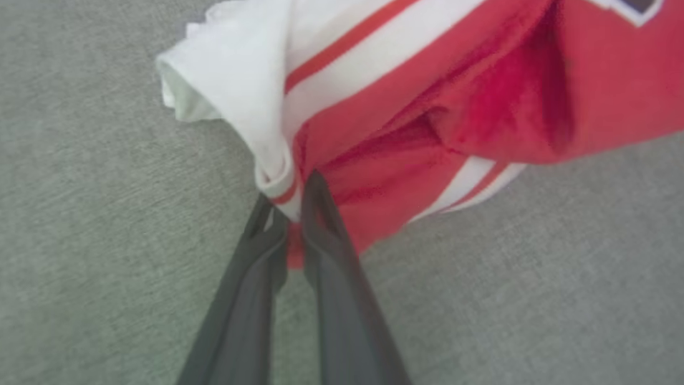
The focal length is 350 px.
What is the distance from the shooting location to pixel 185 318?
4.49 inches

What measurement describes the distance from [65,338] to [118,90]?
87mm

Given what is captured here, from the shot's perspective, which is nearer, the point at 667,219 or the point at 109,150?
the point at 109,150

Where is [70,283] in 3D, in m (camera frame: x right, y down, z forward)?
(-0.091, 0.031, 0.111)

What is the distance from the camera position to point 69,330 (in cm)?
10.9

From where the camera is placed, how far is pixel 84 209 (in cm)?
11.4

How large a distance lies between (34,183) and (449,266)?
0.149 m

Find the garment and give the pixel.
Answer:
(463,77)

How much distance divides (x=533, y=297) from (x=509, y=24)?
0.092 metres

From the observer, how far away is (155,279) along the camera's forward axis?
0.374ft

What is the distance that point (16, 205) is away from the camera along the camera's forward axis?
112mm

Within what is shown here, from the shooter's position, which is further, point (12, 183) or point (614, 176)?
point (614, 176)

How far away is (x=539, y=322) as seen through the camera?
0.424ft

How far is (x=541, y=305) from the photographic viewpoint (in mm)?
130

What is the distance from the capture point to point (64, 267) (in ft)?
0.365

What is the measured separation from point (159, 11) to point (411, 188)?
0.388 ft

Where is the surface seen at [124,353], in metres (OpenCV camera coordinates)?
(-0.071, 0.053, 0.111)

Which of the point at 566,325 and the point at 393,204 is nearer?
the point at 393,204
